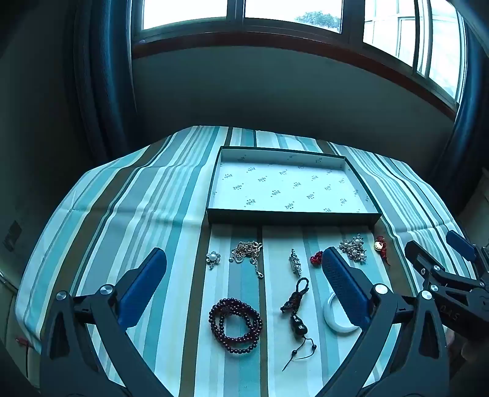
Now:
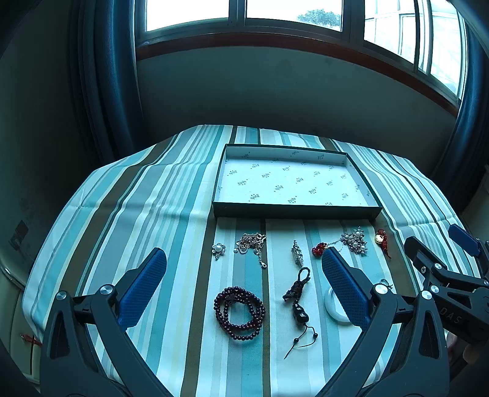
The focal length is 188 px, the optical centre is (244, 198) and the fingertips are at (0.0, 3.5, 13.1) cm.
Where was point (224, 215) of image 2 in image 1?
[219, 222]
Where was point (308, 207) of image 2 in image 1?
[305, 214]
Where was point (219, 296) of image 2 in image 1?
[214, 308]
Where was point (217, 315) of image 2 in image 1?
[212, 328]
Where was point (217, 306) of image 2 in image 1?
[212, 318]
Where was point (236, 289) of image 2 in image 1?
[232, 300]
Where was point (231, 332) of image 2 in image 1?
[227, 345]
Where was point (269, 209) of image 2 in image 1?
[265, 216]
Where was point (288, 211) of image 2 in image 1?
[285, 218]
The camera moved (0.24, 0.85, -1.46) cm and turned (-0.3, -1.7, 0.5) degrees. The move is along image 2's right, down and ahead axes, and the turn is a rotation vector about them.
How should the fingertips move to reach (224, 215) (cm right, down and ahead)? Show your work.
Match in image 1: (219, 222)
Lens distortion: small
Corrected for the turn = (219, 222) rotated by (0.3, 1.7, -0.5) degrees = (225, 221)
Parallax in y = 221 - 215 = 6 px, too small to triangulate
Depth by eye ≈ 32.3 cm
Right of the camera = (x - centre x) * depth / focal length = (224 - 244) * 32.3 / 188 = -3.4 cm
Down from the camera = (y - centre y) * depth / focal length = (215 - 198) * 32.3 / 188 = 2.9 cm
Offset = (right, down, depth) - fingertips = (-3.4, 2.9, 32.3) - (0.0, 3.5, 13.1) = (-3.4, -0.6, 19.2) cm
Would closing now pinch that exact spot? no
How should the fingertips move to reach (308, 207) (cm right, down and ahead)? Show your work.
Match in image 1: (305, 214)
Lens distortion: small
Corrected for the turn = (305, 214) rotated by (0.3, 1.7, -0.5) degrees = (311, 213)
Parallax in y = 213 - 207 = 6 px, too small to triangulate
Depth by eye ≈ 30.3 cm
Right of the camera ≈ 10.6 cm
Down from the camera ≈ 1.5 cm
Offset = (right, down, depth) - fingertips = (10.6, 1.5, 30.3) - (0.0, 3.5, 13.1) = (10.6, -2.0, 17.2) cm
Would closing now pinch that exact spot? no
